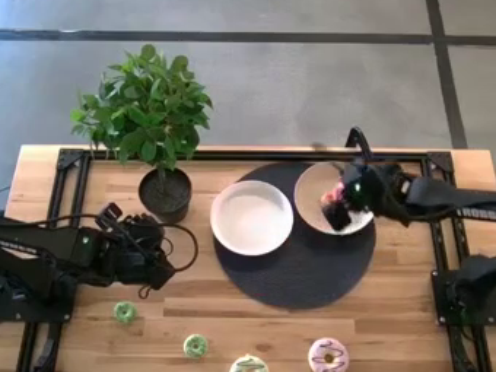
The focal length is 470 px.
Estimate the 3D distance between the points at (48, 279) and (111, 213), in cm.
19.9
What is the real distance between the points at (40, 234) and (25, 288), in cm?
22.7
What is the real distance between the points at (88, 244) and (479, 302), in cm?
75.2
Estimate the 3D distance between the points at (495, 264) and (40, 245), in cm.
79.0
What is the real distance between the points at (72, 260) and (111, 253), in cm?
6.7
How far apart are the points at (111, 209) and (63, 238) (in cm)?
15.9
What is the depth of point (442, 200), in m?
0.771
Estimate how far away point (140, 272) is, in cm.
74.9
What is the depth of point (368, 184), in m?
0.829
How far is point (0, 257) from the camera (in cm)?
83.6
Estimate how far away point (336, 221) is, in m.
0.952
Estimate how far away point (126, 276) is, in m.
0.760
